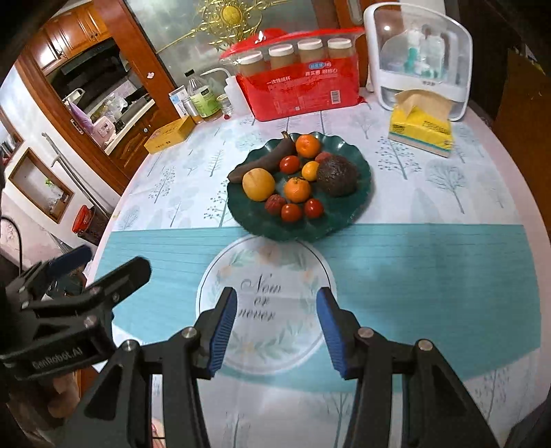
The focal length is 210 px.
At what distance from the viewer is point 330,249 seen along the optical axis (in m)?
0.277

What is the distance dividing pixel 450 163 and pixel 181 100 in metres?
0.764

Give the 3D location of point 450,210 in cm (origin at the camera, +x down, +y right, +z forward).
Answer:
(-4.2, 27.3, 24.6)

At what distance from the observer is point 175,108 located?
59.2 cm

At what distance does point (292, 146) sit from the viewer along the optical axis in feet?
1.198

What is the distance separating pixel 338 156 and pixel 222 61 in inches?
13.71

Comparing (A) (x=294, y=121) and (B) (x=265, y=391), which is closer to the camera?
(B) (x=265, y=391)

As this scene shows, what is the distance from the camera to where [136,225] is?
0.436 m

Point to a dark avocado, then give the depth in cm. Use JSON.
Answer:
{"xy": [336, 175], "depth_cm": 26.8}

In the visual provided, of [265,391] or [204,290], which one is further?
[204,290]

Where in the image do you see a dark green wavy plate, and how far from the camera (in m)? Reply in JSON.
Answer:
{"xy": [344, 214], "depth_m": 0.278}

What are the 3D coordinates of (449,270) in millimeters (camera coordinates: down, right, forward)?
(45, 232, 210)

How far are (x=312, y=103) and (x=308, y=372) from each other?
1.753ft

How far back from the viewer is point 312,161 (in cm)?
32.2

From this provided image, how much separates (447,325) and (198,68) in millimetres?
901

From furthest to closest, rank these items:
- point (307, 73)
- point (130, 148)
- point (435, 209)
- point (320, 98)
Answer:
point (130, 148), point (320, 98), point (307, 73), point (435, 209)

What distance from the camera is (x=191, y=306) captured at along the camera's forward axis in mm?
292

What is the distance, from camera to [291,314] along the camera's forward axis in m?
0.250

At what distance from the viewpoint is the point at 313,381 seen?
201mm
